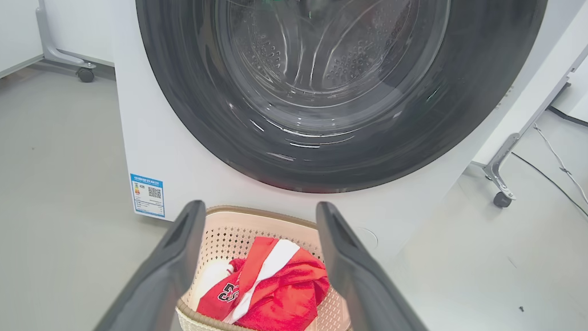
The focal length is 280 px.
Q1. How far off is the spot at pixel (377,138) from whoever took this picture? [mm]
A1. Maybe 426 millimetres.

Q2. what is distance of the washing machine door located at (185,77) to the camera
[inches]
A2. Depth: 15.6 inches.

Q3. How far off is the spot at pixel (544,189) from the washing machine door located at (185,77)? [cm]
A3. Straight line: 157.0 centimetres.

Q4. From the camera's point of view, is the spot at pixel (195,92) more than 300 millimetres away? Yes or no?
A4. yes

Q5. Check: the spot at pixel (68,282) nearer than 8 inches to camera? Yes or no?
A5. no

